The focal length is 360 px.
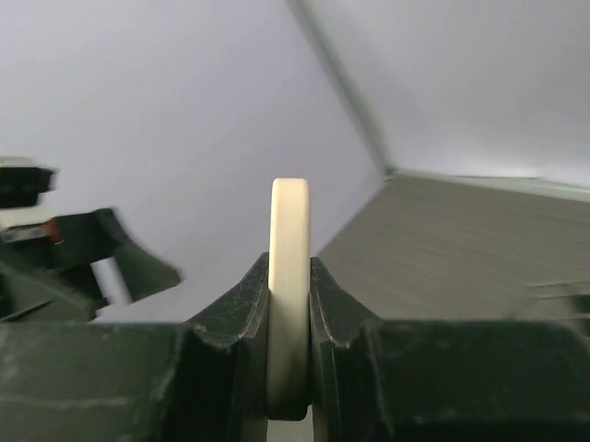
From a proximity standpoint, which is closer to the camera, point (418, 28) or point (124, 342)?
point (124, 342)

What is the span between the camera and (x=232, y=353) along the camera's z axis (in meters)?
0.051

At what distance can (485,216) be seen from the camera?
0.685m

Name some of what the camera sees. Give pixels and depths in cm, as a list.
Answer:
- phone (289, 221): 10.4 cm

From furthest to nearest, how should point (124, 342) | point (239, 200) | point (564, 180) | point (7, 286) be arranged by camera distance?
1. point (239, 200)
2. point (564, 180)
3. point (7, 286)
4. point (124, 342)

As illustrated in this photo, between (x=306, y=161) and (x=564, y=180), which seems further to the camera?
(x=306, y=161)

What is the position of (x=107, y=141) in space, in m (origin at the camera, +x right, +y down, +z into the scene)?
(-0.355, -0.149, 0.672)

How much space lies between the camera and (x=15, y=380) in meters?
0.031

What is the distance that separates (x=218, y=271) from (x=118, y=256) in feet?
1.673

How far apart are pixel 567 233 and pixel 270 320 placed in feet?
2.099

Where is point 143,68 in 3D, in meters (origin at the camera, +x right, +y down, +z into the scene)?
(-0.287, -0.286, 0.672)

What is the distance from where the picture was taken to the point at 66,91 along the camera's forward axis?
24.53 inches

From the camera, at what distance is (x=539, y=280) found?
536mm

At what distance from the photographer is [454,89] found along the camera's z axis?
2.270 feet

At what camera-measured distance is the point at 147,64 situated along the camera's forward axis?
0.674 metres

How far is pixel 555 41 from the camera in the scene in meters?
0.504

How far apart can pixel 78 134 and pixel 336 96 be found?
0.569 metres

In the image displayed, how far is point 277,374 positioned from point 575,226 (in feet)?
2.140
